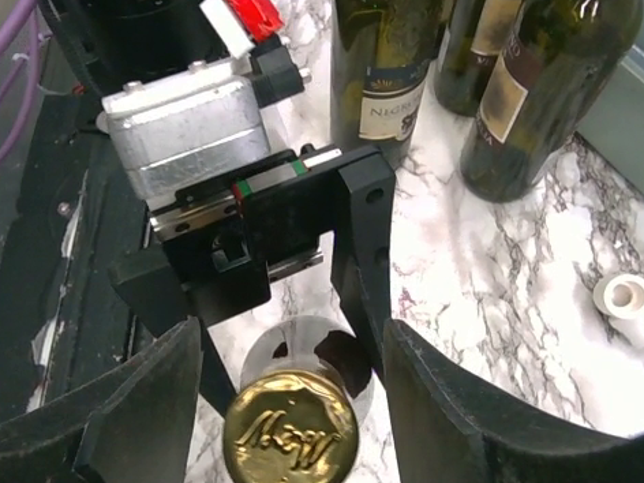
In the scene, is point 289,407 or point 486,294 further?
point 486,294

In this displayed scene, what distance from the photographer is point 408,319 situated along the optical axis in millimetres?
446

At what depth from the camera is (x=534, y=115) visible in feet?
1.247

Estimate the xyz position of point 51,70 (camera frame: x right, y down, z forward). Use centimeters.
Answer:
(-28.7, -18.1, 56.5)

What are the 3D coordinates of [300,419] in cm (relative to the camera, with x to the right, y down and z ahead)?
(-0.4, 3.6, 10.7)

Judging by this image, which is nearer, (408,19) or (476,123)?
(408,19)

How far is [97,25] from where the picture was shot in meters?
0.202

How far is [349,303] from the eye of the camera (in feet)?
0.853

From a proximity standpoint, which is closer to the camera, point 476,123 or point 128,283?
point 128,283

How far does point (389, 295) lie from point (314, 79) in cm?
37.3

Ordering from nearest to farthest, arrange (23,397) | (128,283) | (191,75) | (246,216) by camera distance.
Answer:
(191,75) < (128,283) < (246,216) < (23,397)

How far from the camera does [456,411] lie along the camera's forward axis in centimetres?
8.3

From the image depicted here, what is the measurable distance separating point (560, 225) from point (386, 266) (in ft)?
1.017

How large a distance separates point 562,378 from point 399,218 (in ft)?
0.621

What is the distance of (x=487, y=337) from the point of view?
1.441 ft

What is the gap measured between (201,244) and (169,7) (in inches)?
3.57

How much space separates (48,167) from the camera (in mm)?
510

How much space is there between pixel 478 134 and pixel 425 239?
0.099 m

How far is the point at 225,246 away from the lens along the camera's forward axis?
22.8 cm

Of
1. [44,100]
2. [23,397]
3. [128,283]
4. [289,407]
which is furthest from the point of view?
[44,100]

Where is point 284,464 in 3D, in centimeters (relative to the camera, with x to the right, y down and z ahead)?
(-0.8, 4.5, 10.5)

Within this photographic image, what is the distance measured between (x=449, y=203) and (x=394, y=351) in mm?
385

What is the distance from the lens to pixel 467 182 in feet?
1.624
